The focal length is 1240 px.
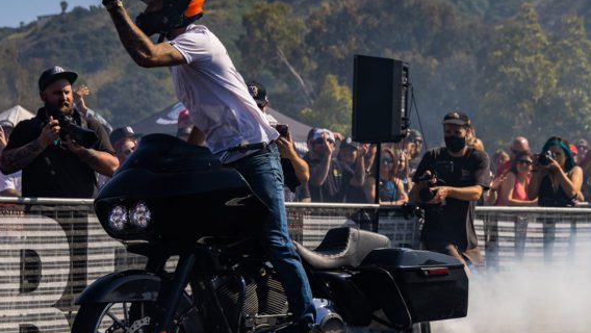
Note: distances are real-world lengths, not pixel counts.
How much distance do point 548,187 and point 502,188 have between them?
95cm

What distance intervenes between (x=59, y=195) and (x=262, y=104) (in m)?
1.80

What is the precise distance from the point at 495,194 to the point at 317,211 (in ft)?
17.6

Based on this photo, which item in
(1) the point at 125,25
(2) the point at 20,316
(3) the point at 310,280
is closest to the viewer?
(1) the point at 125,25

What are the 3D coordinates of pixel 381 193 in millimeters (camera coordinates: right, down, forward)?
(952, 295, 13767)

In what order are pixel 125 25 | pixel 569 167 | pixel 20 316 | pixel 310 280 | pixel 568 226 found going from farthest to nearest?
1. pixel 569 167
2. pixel 568 226
3. pixel 20 316
4. pixel 310 280
5. pixel 125 25

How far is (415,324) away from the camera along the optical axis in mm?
7139

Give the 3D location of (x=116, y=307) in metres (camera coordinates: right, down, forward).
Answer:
(-0.82, 0.65, 5.82)

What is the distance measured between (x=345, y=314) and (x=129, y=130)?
26.9 feet

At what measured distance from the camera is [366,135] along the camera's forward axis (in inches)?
428

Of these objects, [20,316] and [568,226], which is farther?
[568,226]

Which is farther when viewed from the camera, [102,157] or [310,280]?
[102,157]

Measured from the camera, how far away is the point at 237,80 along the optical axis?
20.0ft

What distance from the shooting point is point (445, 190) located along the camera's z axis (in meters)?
9.35

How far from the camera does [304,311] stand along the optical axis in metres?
6.26

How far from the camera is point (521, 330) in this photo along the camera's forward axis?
8.63m

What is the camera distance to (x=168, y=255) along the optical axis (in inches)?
236

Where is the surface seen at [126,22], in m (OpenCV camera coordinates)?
(-0.73, -0.63, 5.43)

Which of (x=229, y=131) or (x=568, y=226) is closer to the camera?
(x=229, y=131)

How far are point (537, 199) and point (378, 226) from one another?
3.72m

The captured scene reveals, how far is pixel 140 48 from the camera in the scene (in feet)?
18.1

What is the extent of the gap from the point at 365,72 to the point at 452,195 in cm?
202

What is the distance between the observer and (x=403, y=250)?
7027mm
